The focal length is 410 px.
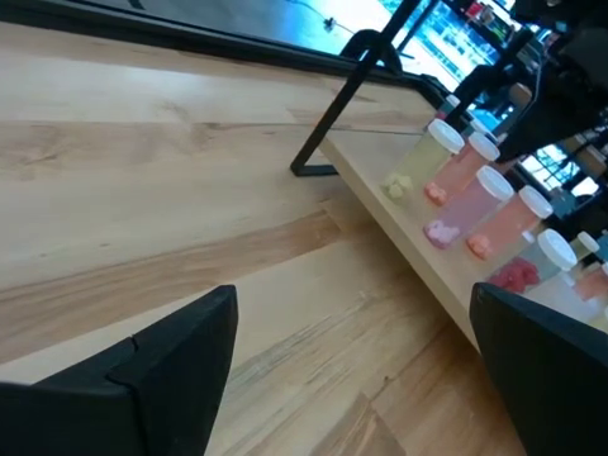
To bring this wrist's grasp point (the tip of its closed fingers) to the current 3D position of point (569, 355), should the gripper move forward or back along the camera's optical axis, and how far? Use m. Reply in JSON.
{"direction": "back", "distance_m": 0.040}

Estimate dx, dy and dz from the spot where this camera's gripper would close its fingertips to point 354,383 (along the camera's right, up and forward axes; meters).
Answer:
(0.015, -0.068, 0.122)

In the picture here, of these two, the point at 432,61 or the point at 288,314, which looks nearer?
the point at 288,314

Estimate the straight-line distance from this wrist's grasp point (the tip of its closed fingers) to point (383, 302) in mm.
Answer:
188

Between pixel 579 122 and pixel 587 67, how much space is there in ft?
0.17

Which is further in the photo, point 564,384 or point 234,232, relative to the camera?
point 234,232

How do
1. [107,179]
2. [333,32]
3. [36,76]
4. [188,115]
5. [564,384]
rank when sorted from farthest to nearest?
1. [333,32]
2. [188,115]
3. [36,76]
4. [107,179]
5. [564,384]

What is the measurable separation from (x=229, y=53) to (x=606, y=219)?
57.2 centimetres

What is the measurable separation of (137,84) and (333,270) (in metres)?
0.20

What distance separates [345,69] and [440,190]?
0.943 ft

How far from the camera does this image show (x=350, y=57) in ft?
1.87

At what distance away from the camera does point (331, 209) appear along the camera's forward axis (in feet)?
1.08

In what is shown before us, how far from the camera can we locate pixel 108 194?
226 mm

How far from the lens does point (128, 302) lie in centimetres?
19.3

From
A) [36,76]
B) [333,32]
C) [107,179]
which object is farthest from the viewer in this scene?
[333,32]

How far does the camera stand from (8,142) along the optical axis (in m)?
0.21

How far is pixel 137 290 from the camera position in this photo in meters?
0.20

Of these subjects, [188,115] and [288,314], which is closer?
[288,314]

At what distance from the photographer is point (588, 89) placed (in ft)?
0.90

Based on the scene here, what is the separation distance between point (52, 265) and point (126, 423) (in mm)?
156

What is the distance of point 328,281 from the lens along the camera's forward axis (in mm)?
274

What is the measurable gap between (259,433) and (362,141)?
0.773ft

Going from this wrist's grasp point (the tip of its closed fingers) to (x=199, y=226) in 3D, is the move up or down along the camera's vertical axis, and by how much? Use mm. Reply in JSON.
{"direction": "up", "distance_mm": 21}

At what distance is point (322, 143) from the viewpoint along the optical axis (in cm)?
31.6

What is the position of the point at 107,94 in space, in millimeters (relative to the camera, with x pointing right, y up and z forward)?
(-131, 89, 277)

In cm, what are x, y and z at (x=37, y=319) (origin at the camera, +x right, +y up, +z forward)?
(-10.8, -3.7, 16.8)

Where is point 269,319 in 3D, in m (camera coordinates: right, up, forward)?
(-0.019, -0.051, 0.228)
